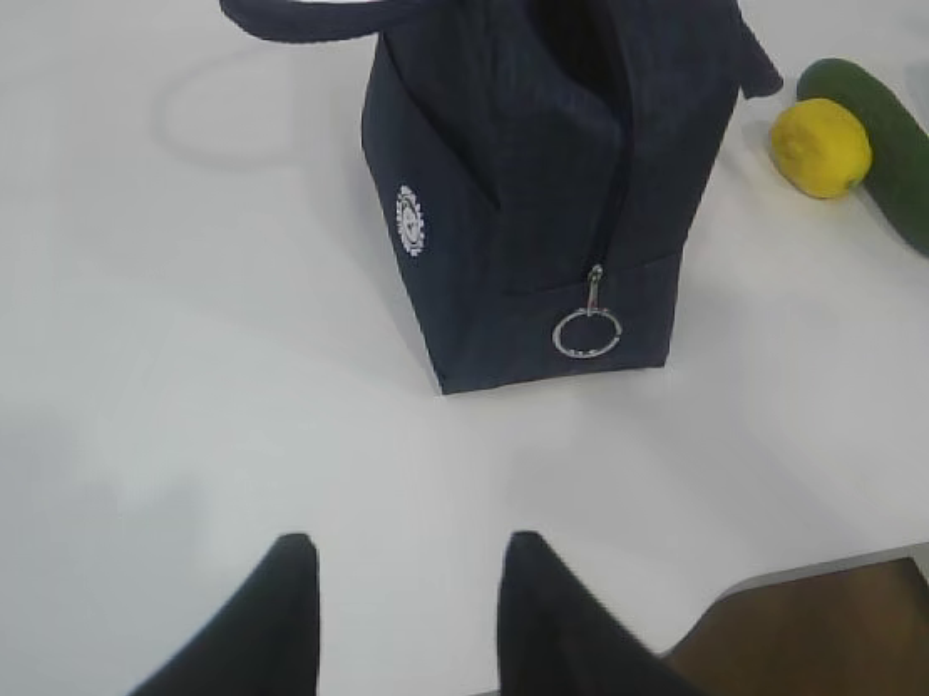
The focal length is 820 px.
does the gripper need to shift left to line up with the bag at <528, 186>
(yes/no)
No
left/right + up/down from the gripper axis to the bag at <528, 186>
The sideways and vertical offset from the gripper's axis to the bag at <528, 186> is 0.048 meters to the right and 0.026 meters up.
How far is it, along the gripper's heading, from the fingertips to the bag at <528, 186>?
The axial distance from the jaws to the bag at <528, 186> is 0.224 meters.
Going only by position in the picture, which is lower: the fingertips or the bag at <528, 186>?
In the picture, the fingertips appear lower than the bag at <528, 186>.
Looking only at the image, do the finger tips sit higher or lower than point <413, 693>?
In the image, the finger tips appear higher than point <413, 693>.
